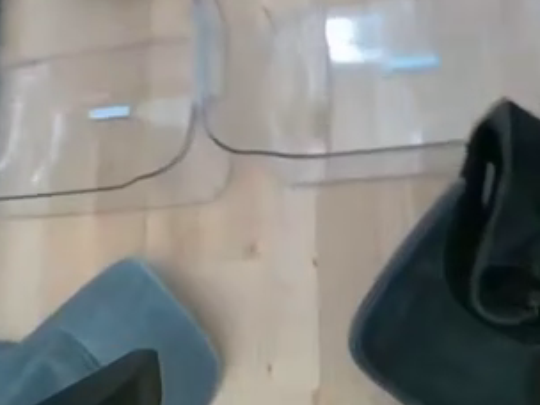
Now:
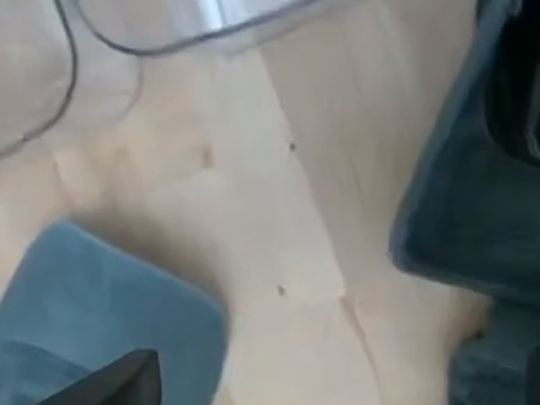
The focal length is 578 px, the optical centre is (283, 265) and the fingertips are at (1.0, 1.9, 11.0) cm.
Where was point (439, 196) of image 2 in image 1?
[397, 314]
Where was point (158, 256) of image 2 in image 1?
[190, 305]
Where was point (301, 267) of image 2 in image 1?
[289, 355]
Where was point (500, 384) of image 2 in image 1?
out of view
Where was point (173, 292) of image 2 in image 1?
[189, 332]
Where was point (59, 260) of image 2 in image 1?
[120, 281]
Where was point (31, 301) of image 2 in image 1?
[86, 305]
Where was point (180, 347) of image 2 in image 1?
[177, 377]
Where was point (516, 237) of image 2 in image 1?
[455, 375]
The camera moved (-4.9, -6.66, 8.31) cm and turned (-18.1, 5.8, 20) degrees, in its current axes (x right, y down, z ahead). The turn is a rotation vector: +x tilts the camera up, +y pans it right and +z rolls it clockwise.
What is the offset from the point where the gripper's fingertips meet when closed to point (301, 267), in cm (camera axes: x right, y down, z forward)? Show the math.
In image 1: (289, 355)
Lens distortion: small
Without the rotation = (289, 355) rotated by (18.1, -5.8, -20) degrees = (230, 177)
Parallax in y = 177 - 267 = -90 px
Pixels from centre = 177 - 265 = -88 px
Depth = (focal length * move down - pixels from centre * move ahead) / parallax = (578 * (-6.66) - (-88) * 8.31) / (-90) = (-3849.48 - (-731.28)) / (-90) = -3118.2 / (-90) = 34.6 cm
Right of the camera = (x - centre x) * depth / focal length = (301 - 283) * 34.6 / 578 = 1.1 cm
Down from the camera = (y - centre y) * depth / focal length = (267 - 265) * 34.6 / 578 = 0.1 cm
Offset = (right, down, depth) - fingertips = (1.1, 0.1, 34.6) - (1.0, 1.9, 11.0) = (0.1, -1.8, 23.6) cm
Between the fingers? no
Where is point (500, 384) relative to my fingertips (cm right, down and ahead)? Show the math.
In image 1: out of view, so can't triangulate
Depth by eye: about 32.5 cm
Right of the camera = (x - centre x) * depth / focal length = (500 - 283) * 32.5 / 578 = 12.2 cm
Down from the camera = (y - centre y) * depth / focal length = (384 - 265) * 32.5 / 578 = 6.7 cm
Offset = (right, down, depth) - fingertips = (12.2, 6.7, 32.5) - (1.0, 1.9, 11.0) = (11.2, 4.8, 21.5) cm
Between the fingers? no
